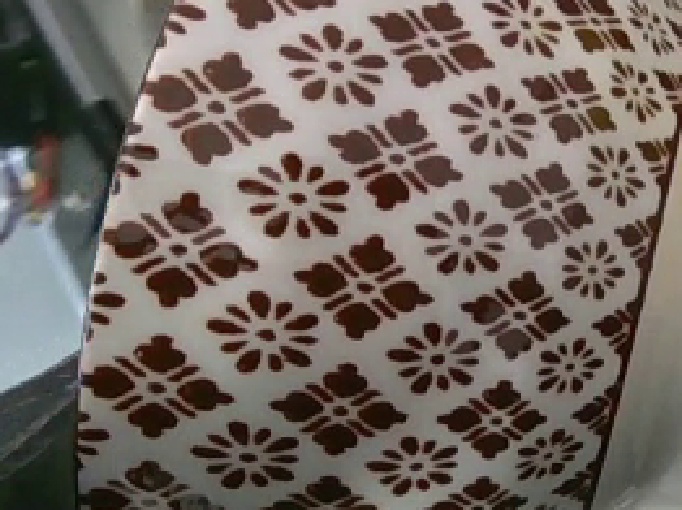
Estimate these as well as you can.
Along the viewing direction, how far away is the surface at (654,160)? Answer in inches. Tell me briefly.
Maybe 3.8 inches.
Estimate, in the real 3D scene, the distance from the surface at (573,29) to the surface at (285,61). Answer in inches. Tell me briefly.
Somewhere around 1.1 inches.
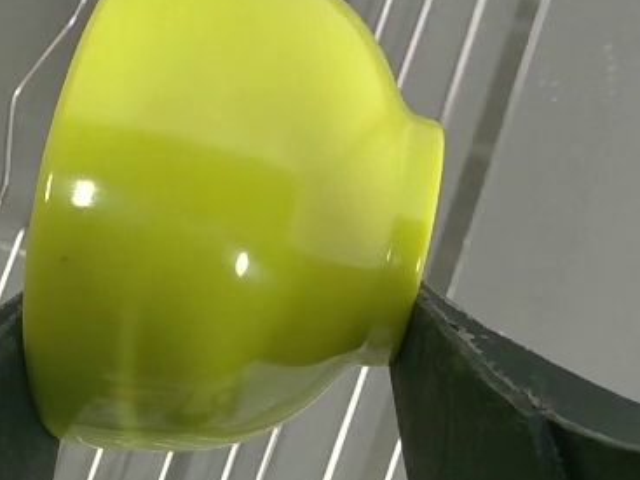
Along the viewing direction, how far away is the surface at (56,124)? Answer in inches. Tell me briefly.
Maybe 3.6 inches.
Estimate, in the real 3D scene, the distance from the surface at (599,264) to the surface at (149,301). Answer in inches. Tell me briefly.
Somewhere around 14.8 inches.
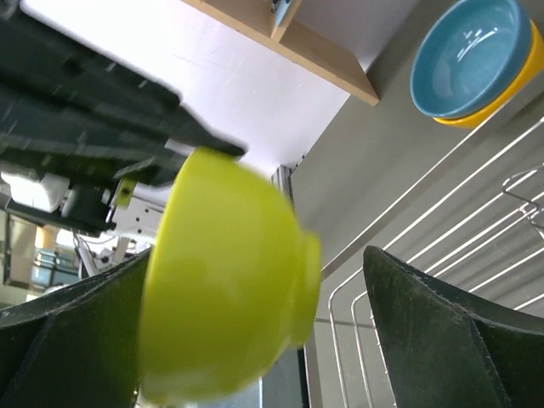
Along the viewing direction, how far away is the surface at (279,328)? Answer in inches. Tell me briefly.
Maybe 4.6 inches.
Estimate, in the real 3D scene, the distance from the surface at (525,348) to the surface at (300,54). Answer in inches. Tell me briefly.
Somewhere around 20.9 inches.
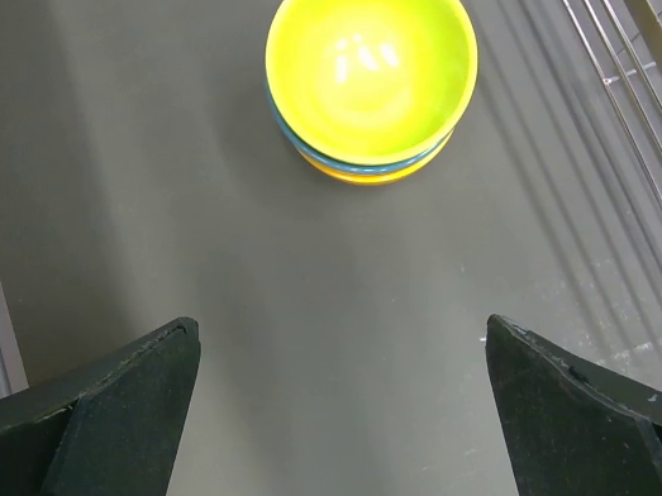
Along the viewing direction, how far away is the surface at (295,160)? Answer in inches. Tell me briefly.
Maybe 14.4 inches.
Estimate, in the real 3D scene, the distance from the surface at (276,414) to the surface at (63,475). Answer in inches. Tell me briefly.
Somewhere around 10.6 inches.
